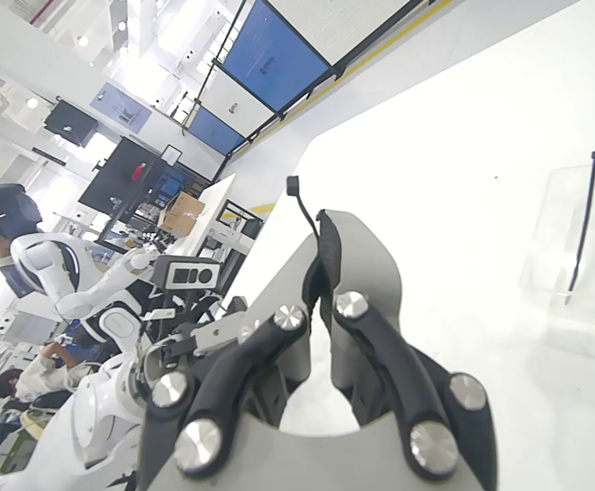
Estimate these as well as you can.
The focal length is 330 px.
**I want the one farther from the camera, the point at (431, 29) or the point at (147, 446).**
The point at (431, 29), it's more distant.

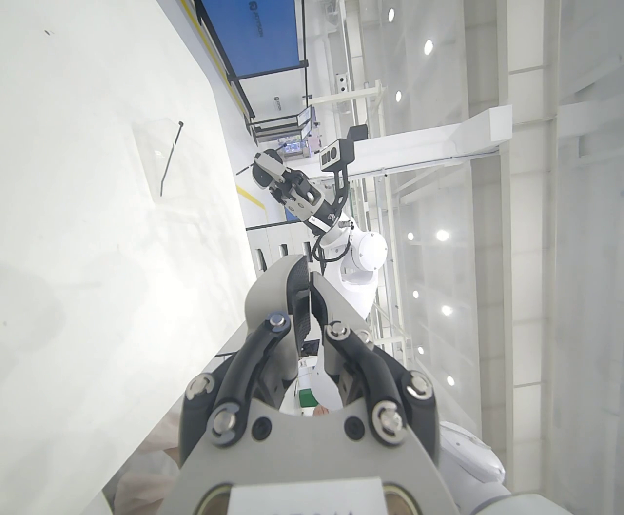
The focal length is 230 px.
**I want the one farther from the camera, the point at (482, 186) or the point at (478, 136).**
The point at (482, 186), it's more distant.

